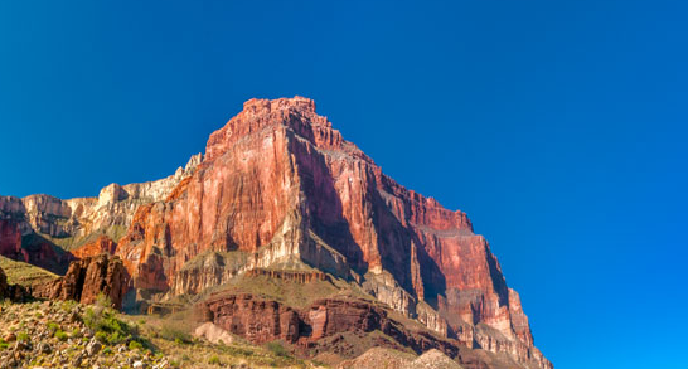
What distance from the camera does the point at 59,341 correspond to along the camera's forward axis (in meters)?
42.2

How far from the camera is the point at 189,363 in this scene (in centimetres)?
5496

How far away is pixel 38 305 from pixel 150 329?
59.8 feet

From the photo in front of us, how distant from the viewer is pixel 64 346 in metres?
41.5

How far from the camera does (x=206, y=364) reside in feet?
191

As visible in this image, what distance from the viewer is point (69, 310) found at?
4661 cm

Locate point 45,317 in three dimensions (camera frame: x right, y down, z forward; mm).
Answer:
(-20927, 9401, 45343)

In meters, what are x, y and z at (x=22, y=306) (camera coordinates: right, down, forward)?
(-24.82, 9.44, 49.61)

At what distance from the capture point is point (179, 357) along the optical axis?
54401mm

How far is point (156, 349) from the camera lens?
170 feet

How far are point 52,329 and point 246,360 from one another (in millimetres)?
33422

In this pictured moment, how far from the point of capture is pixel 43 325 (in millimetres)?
43701

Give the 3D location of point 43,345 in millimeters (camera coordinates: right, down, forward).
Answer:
(-19076, 10261, 40924)

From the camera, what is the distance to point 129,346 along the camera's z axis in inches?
1779

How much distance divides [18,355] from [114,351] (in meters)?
5.94
